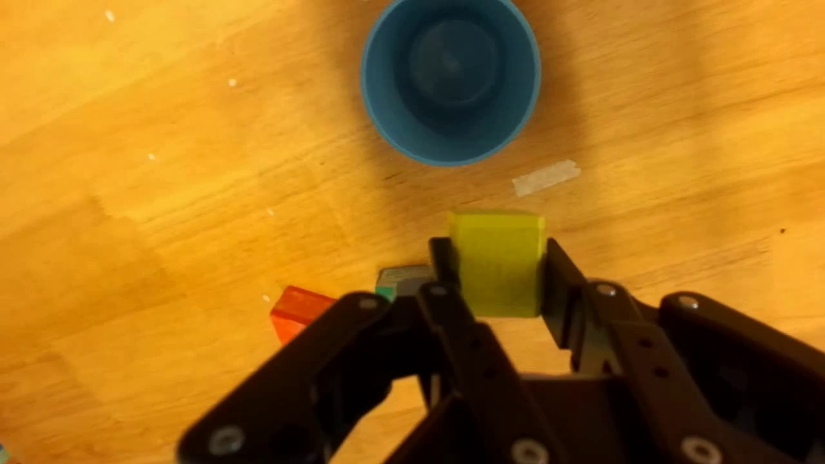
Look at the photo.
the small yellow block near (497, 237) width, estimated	2.6 cm.
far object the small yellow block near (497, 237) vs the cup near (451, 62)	The cup.
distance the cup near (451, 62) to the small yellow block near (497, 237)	15.5 cm.
